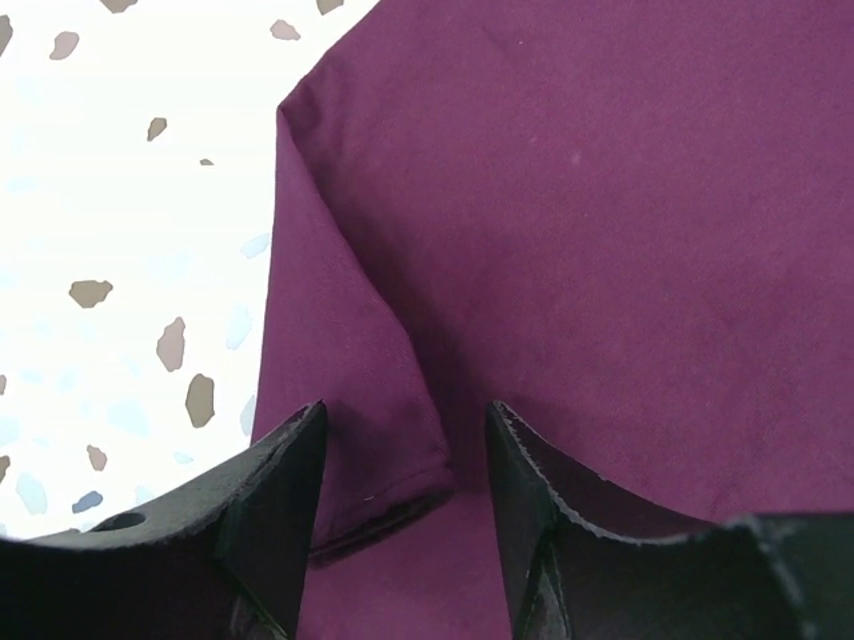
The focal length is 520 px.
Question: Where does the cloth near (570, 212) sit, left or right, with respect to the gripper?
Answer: right

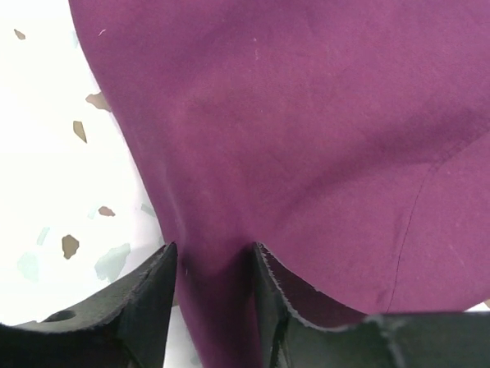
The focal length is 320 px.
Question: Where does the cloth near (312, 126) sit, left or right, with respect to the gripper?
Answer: right

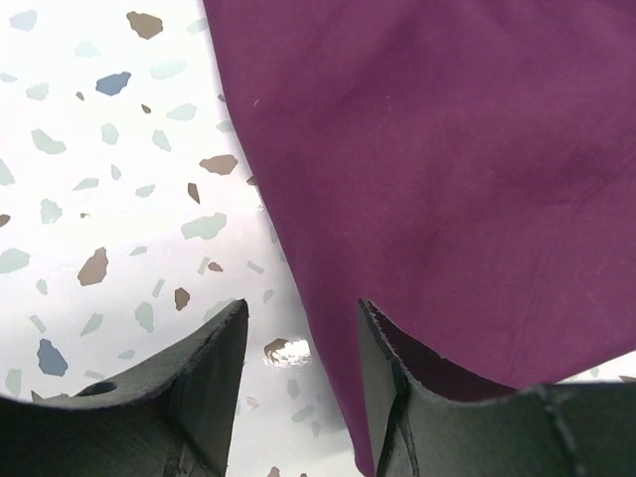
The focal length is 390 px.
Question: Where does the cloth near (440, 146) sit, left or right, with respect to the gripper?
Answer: right

